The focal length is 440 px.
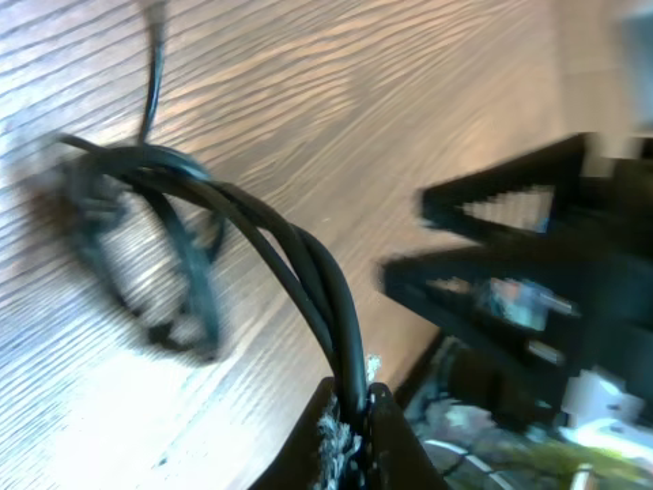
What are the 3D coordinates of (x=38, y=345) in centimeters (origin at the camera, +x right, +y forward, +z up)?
(-15.3, 24.6, -5.3)

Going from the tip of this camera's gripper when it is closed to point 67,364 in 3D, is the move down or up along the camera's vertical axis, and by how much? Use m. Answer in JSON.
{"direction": "down", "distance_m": 0.033}

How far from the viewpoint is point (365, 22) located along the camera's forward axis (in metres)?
0.395

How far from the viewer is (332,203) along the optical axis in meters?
0.390

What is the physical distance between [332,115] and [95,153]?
192 mm

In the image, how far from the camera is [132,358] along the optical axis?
0.282 metres

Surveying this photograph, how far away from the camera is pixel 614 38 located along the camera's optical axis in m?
0.675

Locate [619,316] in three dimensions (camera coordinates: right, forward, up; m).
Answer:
(0.083, 0.118, -0.020)

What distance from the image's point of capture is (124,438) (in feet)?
0.931

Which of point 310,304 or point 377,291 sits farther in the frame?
point 377,291

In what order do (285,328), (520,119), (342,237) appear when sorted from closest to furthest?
(285,328), (342,237), (520,119)

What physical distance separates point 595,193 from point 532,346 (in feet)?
0.228

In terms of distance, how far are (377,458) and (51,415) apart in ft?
0.841

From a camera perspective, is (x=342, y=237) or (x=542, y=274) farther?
(x=342, y=237)

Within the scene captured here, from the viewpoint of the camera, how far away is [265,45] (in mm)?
324

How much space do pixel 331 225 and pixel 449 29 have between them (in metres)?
0.283

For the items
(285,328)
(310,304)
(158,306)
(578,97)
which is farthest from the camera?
(578,97)

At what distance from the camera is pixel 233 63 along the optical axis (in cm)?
30.9

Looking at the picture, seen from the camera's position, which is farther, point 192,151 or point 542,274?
point 192,151

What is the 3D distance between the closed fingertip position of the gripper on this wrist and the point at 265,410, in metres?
0.290

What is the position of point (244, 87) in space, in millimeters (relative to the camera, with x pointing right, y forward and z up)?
(-57, 317, 111)

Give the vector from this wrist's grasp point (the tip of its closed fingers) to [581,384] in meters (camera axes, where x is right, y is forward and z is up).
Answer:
(0.074, 0.039, -0.011)

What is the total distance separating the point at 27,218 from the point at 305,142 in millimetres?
197

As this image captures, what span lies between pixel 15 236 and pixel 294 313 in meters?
0.200

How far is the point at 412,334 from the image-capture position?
50.2 cm

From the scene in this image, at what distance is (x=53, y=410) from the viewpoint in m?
0.255

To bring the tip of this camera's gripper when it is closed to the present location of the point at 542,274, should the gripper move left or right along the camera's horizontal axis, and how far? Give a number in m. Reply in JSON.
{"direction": "right", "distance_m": 0.058}
